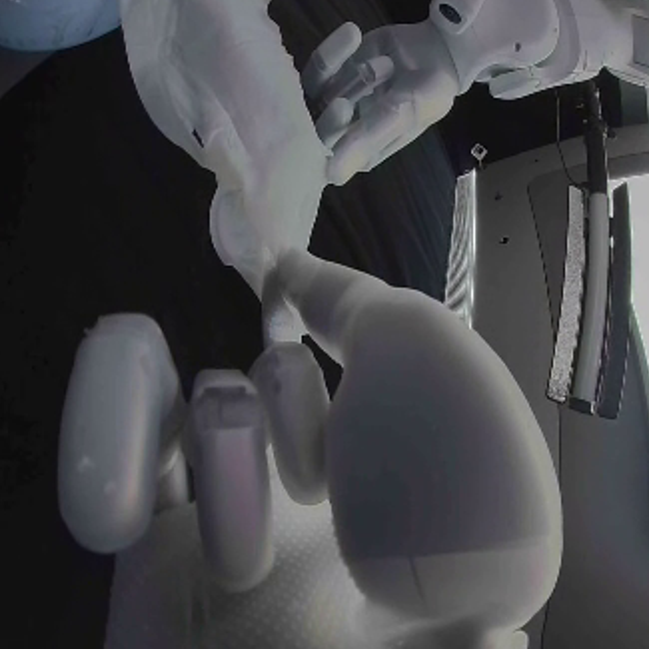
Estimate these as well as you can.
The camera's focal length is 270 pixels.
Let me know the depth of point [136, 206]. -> It's about 1.5 ft away.
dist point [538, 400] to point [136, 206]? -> Best guess: 5.8 ft.
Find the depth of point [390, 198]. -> Close to 4.4 ft.
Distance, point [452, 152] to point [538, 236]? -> Best guess: 4.3 ft.
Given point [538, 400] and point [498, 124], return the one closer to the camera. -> Point [538, 400], it seems.
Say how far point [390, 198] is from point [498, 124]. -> Approximately 6.2 ft.
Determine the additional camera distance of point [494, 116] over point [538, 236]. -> It's 1.5 ft farther away.
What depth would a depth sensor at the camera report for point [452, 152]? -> It's about 8.2 ft away.
